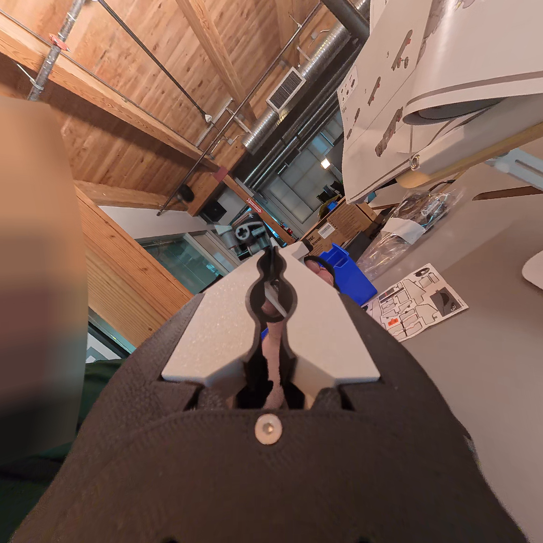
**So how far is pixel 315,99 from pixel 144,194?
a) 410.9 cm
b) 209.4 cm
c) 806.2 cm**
a

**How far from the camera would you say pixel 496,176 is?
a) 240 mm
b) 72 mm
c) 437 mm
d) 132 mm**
c

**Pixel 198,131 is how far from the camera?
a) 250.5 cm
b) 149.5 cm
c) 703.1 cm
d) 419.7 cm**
d

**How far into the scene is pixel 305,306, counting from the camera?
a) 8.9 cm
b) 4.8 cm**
a

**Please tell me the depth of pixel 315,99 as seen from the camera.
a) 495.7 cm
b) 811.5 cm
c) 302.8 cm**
a

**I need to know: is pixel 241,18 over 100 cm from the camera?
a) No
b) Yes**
b

